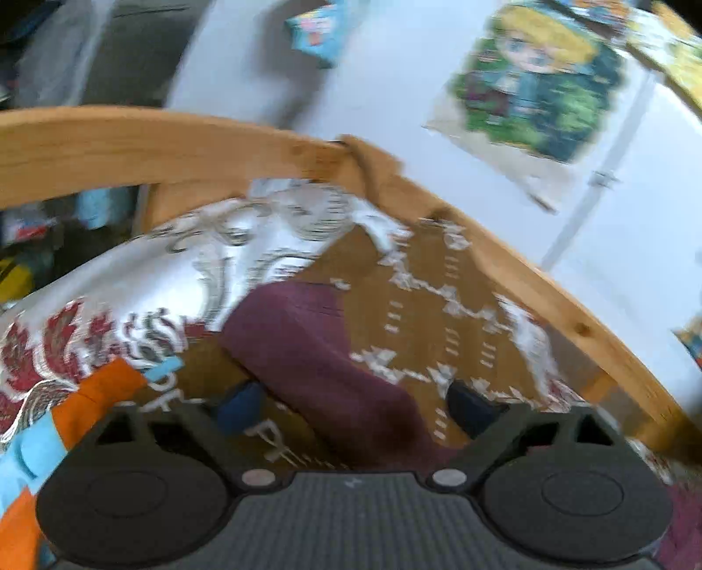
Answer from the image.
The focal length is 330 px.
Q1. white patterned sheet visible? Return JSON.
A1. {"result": true}

